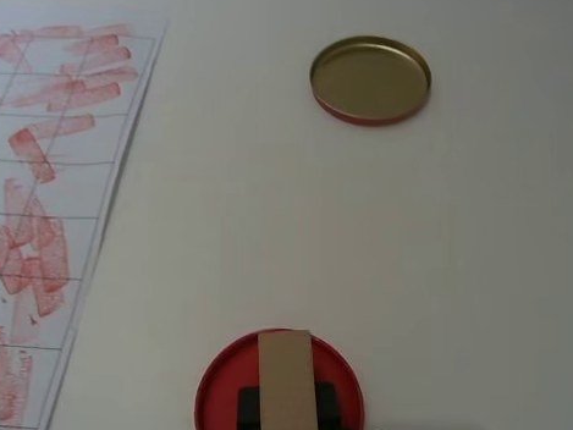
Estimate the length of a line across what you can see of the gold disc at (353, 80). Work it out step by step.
True size ≈ 6.5 cm
Opposite edges: (309, 80), (430, 80)
Apparent size = 430 − 309 = 121 px
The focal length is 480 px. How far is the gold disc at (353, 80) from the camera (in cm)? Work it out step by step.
Depth = focal length × true size / apparent size = 480 × 6.5 / 121 = 25.8 cm
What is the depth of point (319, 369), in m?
0.186
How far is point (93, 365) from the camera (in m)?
0.194
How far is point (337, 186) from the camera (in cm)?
23.0
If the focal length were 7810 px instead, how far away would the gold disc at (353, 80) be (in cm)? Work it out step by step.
Depth = focal length × true size / apparent size = 7810 × 6.5 / 121 = 419.5 cm
